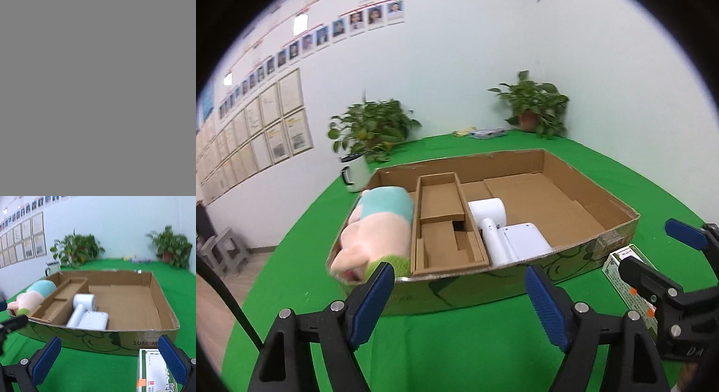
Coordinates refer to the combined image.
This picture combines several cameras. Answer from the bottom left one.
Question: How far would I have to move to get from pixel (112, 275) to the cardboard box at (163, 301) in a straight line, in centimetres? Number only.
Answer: 25.9

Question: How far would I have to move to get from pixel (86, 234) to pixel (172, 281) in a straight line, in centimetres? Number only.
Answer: 102.9

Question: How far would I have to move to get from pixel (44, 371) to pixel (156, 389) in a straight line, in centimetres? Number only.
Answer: 14.6

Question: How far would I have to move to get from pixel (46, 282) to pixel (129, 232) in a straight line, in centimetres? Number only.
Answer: 103.8

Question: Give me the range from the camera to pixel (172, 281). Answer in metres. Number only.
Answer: 0.536

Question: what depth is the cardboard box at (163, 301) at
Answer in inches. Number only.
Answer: 10.1

